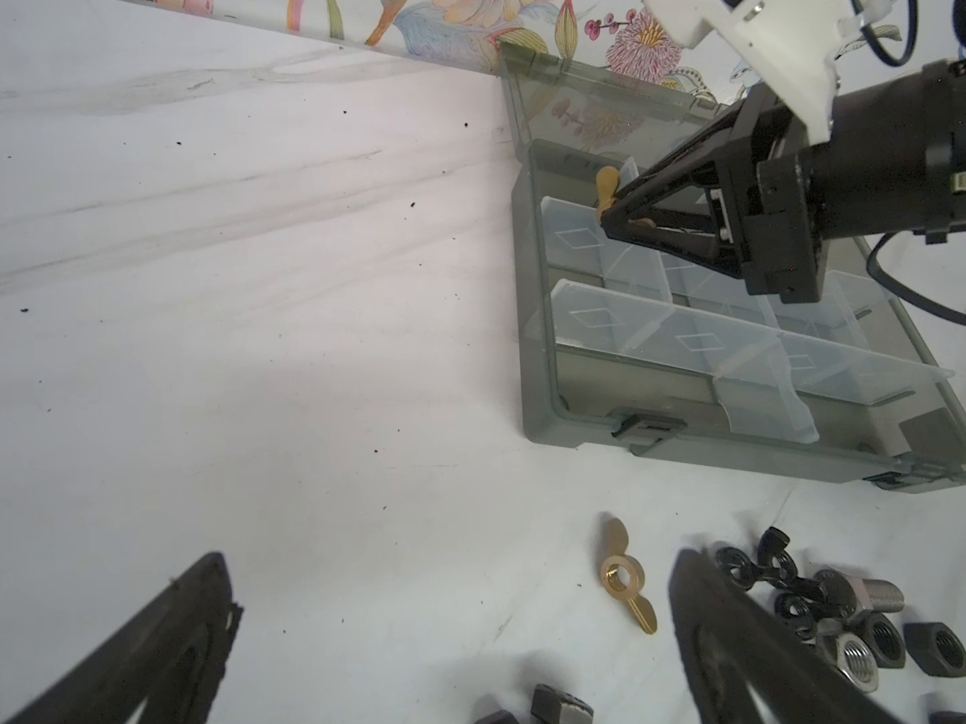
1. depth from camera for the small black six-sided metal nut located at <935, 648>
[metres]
0.236 m
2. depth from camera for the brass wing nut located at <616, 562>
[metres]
0.223 m
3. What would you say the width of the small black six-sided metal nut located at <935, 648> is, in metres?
0.032 m
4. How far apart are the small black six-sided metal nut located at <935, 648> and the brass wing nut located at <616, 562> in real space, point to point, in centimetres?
18.1 cm
